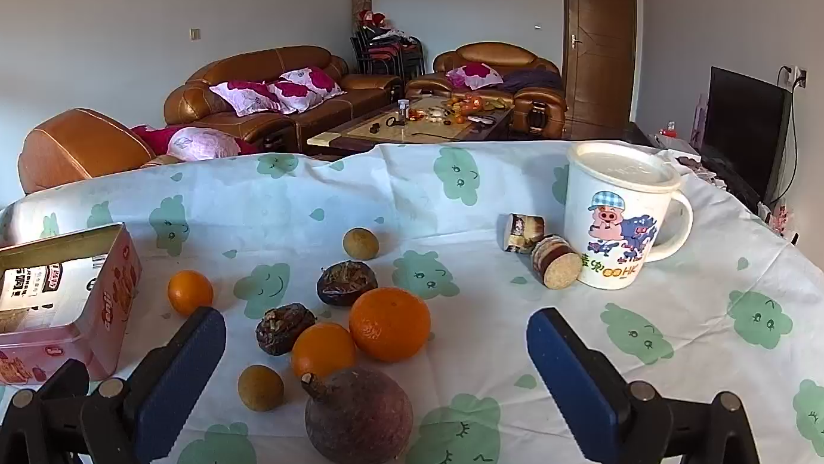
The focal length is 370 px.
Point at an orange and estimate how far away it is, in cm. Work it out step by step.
Pixel: (388, 320)
Edges: (349, 324), (430, 324)
Span in the image = 430 − 349 = 81 px
Physical span ≈ 4.7 cm
Distance = focal length × physical span / span in the image = 370 × 4.7 / 81 = 21.5 cm
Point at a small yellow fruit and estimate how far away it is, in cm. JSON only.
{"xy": [259, 384], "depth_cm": 17.4}
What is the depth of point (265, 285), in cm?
28.0
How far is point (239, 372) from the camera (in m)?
0.199
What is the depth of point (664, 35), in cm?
239.5
